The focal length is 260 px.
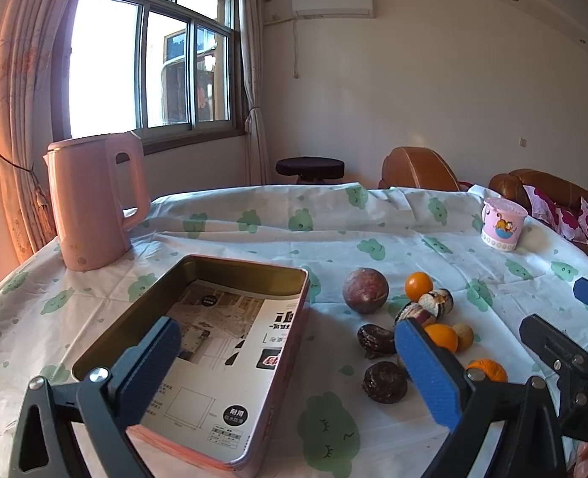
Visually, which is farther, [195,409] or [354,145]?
[354,145]

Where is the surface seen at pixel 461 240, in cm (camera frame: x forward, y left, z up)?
(42.5, -32.5, -0.1)

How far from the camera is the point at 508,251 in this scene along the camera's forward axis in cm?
38.3

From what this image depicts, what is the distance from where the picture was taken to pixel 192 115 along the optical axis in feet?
5.33

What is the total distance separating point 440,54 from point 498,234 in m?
2.49

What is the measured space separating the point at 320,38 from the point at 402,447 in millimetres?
2846

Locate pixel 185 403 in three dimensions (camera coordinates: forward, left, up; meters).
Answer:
(0.161, 0.085, -0.129)

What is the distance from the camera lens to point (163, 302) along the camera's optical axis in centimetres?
24.9

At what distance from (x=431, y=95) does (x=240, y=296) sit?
2.62 m

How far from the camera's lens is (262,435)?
11.7 centimetres

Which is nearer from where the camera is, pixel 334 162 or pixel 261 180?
pixel 334 162

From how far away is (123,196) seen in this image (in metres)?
1.10

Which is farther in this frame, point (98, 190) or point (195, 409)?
point (98, 190)

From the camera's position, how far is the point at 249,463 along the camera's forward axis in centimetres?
9.8

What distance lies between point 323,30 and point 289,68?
562mm

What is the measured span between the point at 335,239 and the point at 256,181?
2.11m

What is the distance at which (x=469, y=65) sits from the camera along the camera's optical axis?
66.43 inches

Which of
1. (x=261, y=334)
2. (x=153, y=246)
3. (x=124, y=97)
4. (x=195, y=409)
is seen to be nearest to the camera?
(x=195, y=409)

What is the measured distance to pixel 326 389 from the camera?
0.18m

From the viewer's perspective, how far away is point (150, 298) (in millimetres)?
225

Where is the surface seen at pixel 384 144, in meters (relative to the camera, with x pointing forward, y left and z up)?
(2.298, -0.886, 0.919)

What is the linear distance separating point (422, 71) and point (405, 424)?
273.2 cm

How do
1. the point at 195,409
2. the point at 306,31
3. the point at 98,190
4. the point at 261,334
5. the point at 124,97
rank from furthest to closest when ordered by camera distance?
the point at 306,31
the point at 124,97
the point at 98,190
the point at 261,334
the point at 195,409
